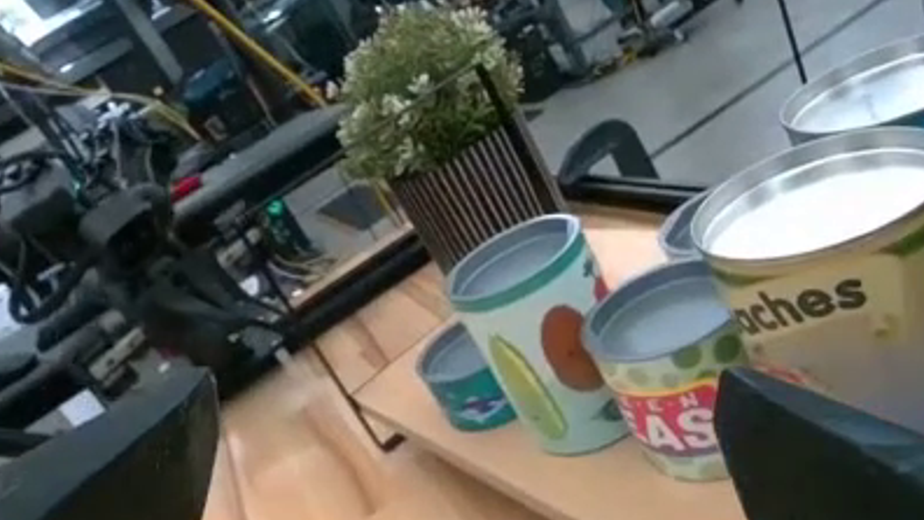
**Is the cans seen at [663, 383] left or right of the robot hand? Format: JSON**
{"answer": "right"}

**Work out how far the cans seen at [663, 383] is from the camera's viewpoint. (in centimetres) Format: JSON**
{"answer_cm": 26.3}

